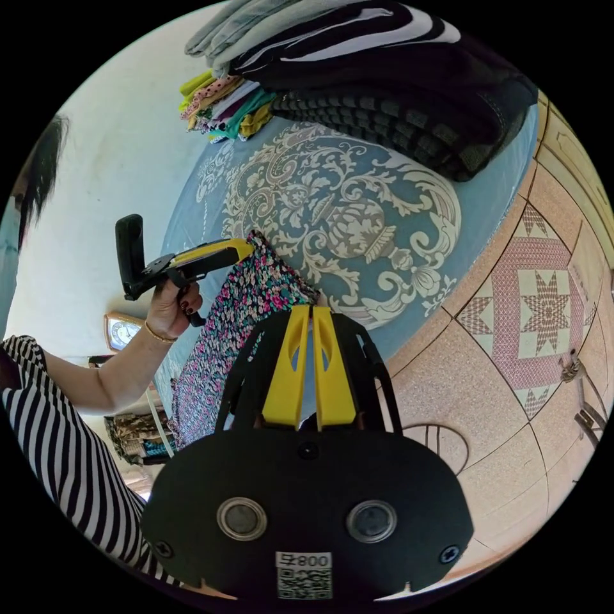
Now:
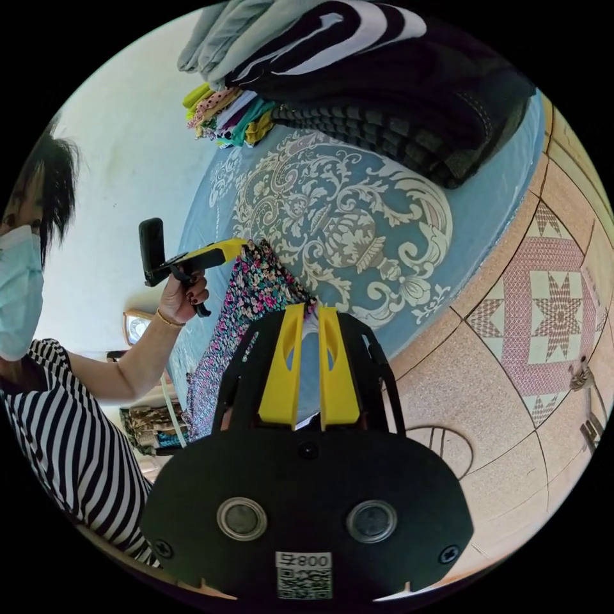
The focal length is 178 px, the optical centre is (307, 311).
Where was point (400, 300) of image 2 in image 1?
[411, 291]
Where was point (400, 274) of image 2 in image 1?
[411, 263]
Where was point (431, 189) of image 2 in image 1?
[440, 182]
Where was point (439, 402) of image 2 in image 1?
[432, 400]
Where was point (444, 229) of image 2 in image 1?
[454, 221]
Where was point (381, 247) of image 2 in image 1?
[391, 236]
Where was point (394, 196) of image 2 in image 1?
[402, 186]
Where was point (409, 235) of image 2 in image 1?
[420, 224]
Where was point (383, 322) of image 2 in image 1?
[394, 314]
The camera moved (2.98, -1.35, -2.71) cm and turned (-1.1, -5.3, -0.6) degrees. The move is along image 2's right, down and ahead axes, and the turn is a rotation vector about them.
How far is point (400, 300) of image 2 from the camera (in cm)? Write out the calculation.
Same point in image 1: (411, 291)
Lens distortion: too large to triangulate
Depth ≈ 22.4 cm
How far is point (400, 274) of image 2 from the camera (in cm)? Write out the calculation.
Same point in image 1: (411, 263)
Lens distortion: too large to triangulate
Depth ≈ 21.2 cm
